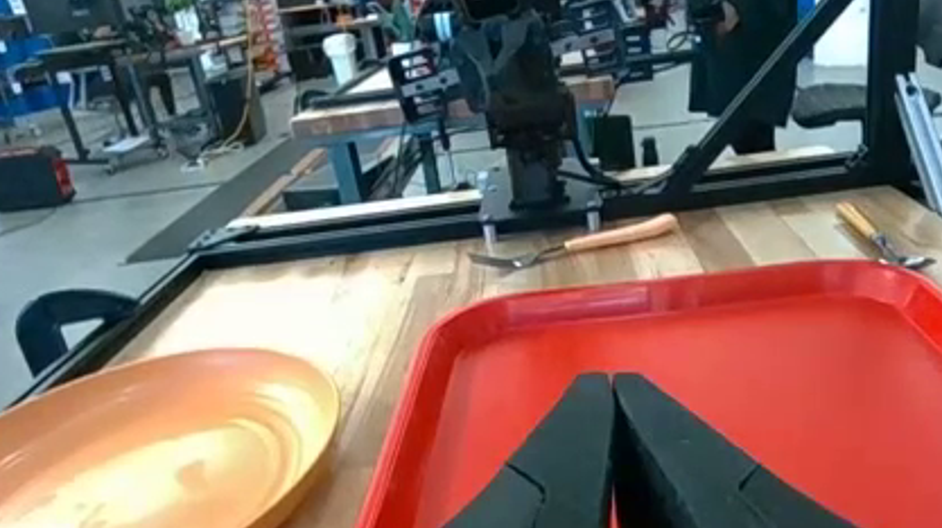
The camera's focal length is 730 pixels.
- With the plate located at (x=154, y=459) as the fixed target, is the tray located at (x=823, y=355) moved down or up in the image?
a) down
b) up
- a
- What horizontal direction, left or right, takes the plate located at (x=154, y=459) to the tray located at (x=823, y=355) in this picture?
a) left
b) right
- b
